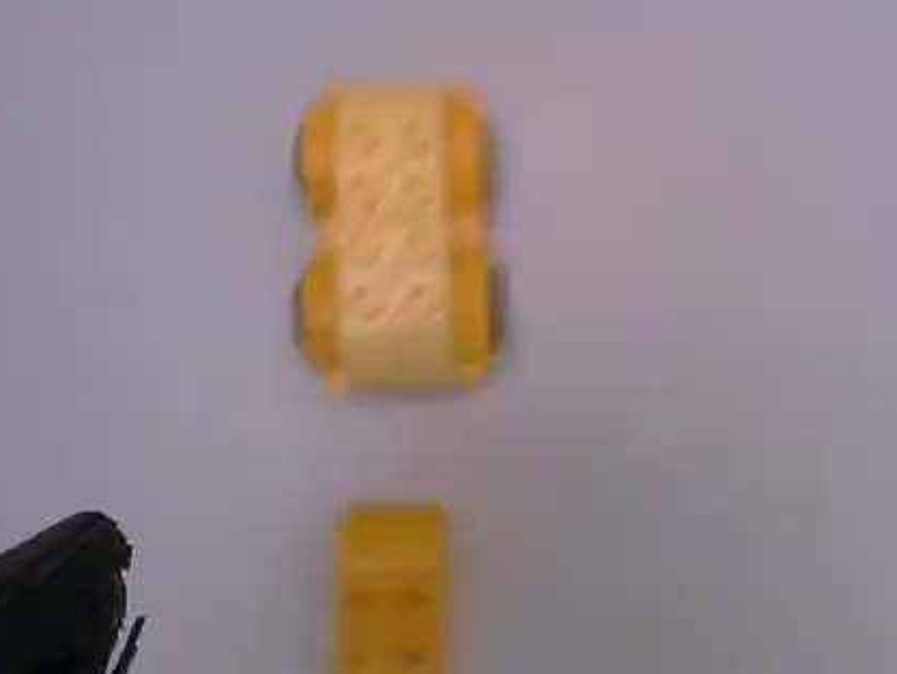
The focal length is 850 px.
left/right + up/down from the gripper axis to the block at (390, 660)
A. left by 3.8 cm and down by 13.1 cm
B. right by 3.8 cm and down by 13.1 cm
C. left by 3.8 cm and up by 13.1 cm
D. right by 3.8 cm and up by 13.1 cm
A. left by 3.8 cm and down by 13.1 cm
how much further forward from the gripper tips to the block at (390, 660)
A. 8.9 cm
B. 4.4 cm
A. 8.9 cm
